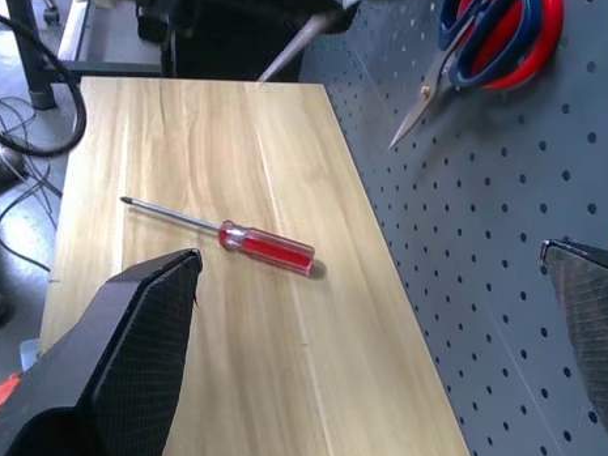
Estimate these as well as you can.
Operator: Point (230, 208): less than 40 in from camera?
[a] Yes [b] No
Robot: [a] Yes
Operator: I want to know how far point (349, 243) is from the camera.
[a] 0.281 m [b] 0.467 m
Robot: [b] 0.467 m
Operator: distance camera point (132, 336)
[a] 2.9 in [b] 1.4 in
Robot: [a] 2.9 in
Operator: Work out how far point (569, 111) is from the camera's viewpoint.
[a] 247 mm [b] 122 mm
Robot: [a] 247 mm
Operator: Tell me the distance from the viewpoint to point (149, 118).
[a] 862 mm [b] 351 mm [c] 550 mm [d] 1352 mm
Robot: [c] 550 mm
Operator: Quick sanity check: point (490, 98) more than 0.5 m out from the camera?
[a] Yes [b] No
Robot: [b] No
